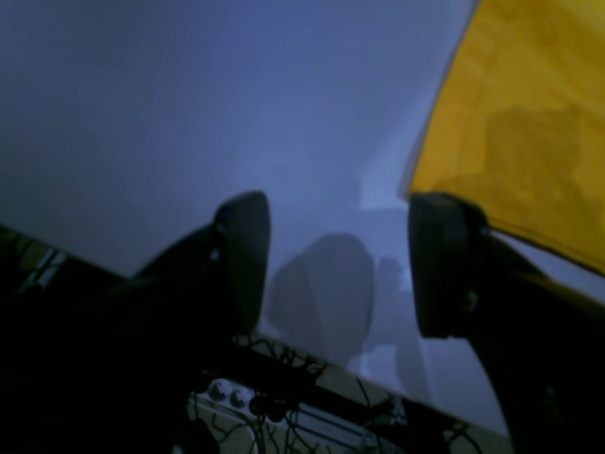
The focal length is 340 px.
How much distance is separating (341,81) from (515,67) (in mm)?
108

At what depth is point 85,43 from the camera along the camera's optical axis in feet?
0.529

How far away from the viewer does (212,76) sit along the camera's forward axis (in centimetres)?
16.4

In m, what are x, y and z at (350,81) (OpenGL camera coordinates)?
(0.025, 0.074, -0.172)

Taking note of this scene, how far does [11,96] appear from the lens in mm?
151

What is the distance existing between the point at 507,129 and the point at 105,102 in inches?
7.62

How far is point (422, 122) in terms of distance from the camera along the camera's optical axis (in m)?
0.168

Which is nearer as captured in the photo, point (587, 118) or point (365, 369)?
point (365, 369)

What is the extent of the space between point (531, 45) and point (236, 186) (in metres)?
0.196

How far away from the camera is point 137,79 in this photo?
159mm

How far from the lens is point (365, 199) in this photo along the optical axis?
0.153 meters

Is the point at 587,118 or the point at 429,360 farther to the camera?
the point at 587,118

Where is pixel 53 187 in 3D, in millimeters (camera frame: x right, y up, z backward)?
(-93, 15, -142)

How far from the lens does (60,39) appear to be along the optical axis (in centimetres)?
16.1

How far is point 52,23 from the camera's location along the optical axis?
0.532 feet

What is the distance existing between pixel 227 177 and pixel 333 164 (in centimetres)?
4.7
